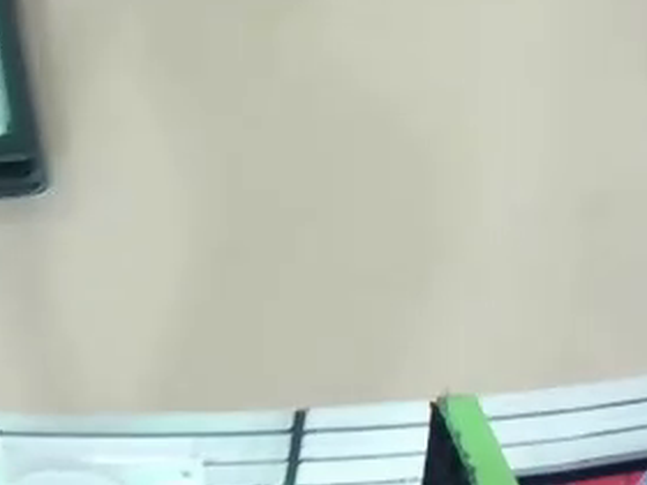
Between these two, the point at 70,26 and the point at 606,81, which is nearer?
the point at 70,26

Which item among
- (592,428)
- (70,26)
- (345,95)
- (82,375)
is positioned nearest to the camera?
(70,26)

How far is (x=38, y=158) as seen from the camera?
40.9cm

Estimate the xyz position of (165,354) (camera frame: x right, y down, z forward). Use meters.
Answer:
(-0.095, 0.069, 0.496)

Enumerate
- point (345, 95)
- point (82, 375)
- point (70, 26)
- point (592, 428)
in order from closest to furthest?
point (70, 26), point (345, 95), point (82, 375), point (592, 428)

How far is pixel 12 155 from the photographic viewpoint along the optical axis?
17.12 inches

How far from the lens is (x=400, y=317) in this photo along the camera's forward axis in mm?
500

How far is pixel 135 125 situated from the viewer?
44.1 cm

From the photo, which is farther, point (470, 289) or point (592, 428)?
point (592, 428)

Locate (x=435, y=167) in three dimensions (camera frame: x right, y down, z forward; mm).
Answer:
(64, -41, 466)

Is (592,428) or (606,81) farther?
(592,428)

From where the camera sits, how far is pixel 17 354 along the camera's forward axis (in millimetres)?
488

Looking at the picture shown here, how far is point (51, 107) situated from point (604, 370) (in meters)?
0.384

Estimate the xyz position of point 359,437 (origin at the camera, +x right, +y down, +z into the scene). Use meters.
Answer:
(0.033, 0.167, 0.701)

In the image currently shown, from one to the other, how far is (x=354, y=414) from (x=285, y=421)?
0.058m

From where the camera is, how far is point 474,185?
472mm

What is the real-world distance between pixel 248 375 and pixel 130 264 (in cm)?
10.1

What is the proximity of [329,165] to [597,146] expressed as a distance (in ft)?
0.523

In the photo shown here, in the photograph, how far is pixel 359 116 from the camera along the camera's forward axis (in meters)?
0.450

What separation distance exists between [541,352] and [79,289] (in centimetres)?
28.9

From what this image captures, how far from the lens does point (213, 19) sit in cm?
42.3

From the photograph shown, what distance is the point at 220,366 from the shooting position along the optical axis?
0.502m

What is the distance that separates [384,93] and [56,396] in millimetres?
274
